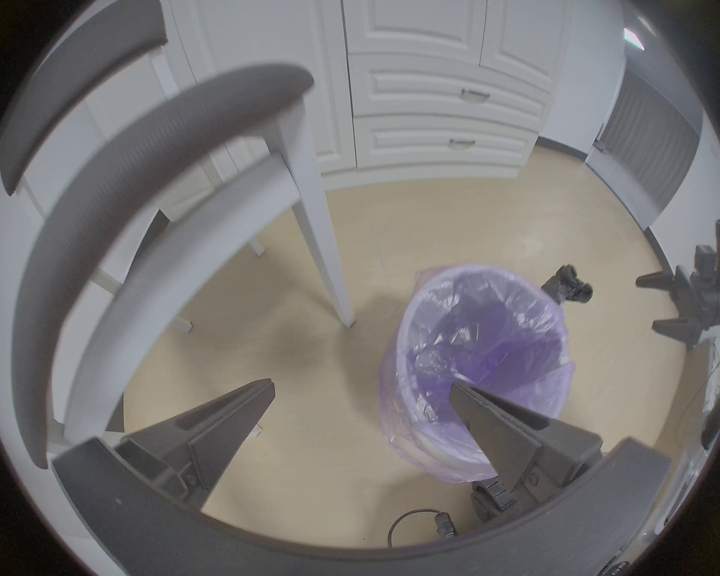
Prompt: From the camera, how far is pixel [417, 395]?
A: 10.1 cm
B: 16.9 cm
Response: B: 16.9 cm

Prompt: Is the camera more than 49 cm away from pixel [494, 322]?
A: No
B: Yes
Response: A: No

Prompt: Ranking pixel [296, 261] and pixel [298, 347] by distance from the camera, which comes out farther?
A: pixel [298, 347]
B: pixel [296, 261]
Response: B: pixel [296, 261]

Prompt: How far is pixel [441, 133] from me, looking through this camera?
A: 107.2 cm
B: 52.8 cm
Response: B: 52.8 cm

